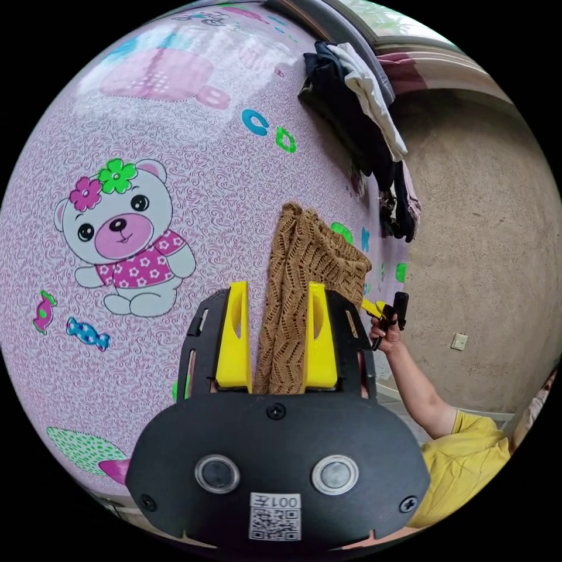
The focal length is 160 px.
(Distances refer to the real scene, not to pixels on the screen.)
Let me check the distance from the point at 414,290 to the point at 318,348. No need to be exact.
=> About 1.28 m, straight-line.
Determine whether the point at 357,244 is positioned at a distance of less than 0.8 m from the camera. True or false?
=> True
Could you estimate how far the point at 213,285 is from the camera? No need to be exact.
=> The depth is 0.17 m.
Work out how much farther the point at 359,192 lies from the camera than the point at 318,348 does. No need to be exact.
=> The gap is 0.37 m.
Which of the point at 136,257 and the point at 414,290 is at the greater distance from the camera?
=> The point at 414,290, by depth.
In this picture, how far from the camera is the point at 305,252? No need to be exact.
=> It's roughly 0.23 m from the lens.
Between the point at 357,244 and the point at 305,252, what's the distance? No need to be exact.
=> Just about 0.32 m.
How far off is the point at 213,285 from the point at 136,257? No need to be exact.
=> Just about 0.09 m.
